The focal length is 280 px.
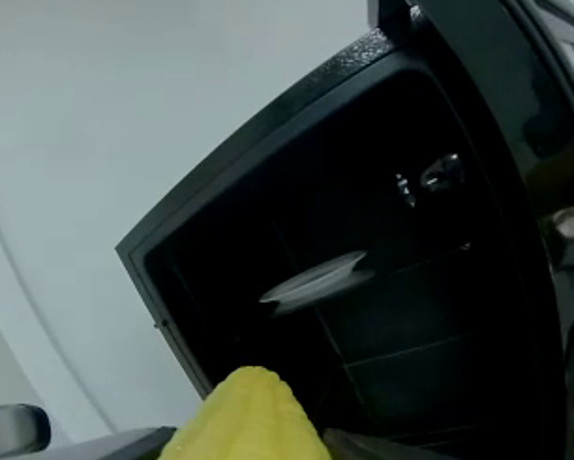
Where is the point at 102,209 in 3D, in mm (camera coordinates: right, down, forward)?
(-477, -72, 660)

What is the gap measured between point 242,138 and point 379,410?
0.610 m

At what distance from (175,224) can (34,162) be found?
2.206ft

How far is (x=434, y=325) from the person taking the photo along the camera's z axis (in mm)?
470

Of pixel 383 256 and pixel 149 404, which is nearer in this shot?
pixel 383 256

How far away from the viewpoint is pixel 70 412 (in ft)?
1.485

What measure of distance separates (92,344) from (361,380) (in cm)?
63.2

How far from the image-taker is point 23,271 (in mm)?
507

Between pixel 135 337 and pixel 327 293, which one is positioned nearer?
pixel 327 293

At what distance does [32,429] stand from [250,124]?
236mm

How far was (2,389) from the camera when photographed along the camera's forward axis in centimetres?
49.6

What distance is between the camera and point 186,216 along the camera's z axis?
10.24 inches

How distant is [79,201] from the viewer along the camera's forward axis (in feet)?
2.081

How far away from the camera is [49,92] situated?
65.7cm

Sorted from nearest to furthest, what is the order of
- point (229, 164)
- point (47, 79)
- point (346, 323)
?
point (229, 164), point (346, 323), point (47, 79)

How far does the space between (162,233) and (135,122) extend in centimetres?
67.3

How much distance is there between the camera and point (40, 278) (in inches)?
20.66

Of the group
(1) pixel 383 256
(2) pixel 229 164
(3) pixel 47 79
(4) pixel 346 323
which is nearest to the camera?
(2) pixel 229 164

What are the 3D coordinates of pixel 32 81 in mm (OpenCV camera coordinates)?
(-730, -492, 641)

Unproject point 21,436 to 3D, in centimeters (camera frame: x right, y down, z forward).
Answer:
(-11.9, 8.7, 7.2)

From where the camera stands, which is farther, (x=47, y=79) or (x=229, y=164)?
(x=47, y=79)

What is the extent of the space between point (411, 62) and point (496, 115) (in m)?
0.066

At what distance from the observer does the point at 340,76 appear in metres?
0.189
